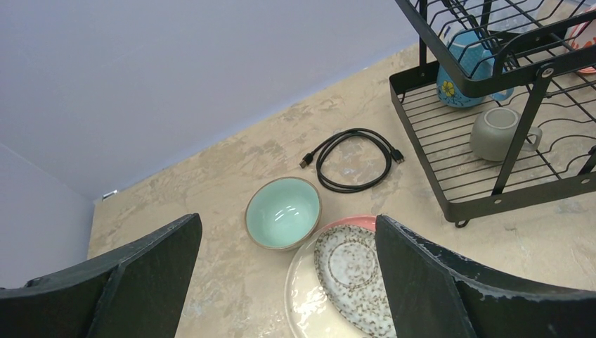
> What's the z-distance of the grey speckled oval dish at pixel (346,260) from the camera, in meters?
I'd estimate 0.422 m.
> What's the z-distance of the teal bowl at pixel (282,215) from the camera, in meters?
I'd estimate 0.483 m.
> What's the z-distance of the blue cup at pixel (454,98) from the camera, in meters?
I'd estimate 0.499 m.
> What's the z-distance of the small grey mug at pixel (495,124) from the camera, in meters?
I'd estimate 0.406 m.
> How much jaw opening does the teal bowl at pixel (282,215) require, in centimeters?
It's about 11.6 cm across.
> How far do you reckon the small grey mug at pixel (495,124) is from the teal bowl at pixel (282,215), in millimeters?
Approximately 331 mm.
